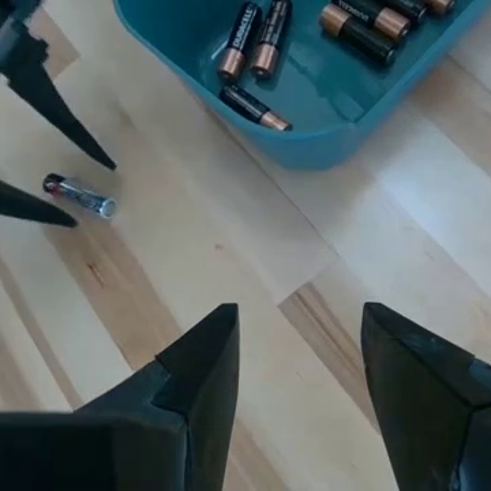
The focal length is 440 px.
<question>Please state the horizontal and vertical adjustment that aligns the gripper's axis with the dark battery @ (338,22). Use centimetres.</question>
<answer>3.7 centimeters to the right, 9.0 centimeters up</answer>
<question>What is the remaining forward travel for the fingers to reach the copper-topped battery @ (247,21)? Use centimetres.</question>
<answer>20.6 centimeters</answer>
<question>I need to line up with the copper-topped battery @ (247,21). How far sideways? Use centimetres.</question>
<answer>1.6 centimeters to the left</answer>
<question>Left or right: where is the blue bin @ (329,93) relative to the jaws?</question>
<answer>Right</answer>
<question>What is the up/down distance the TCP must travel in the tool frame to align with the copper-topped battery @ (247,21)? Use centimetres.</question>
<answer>9.3 centimeters up</answer>
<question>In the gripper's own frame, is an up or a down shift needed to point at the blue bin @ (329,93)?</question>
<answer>Up</answer>
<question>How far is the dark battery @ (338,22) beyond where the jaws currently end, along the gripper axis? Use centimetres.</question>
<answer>18.8 centimeters</answer>
